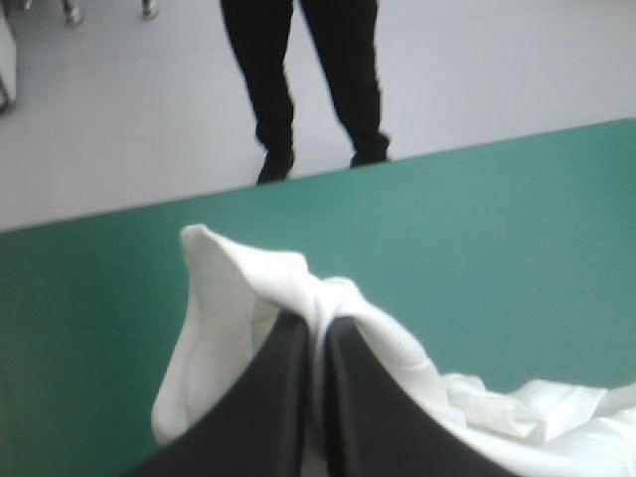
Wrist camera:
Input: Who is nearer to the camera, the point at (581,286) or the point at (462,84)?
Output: The point at (581,286)
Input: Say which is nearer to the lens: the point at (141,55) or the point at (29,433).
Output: The point at (29,433)
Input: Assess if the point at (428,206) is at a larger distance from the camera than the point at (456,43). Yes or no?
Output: No
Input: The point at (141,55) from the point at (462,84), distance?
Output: 1.5 m
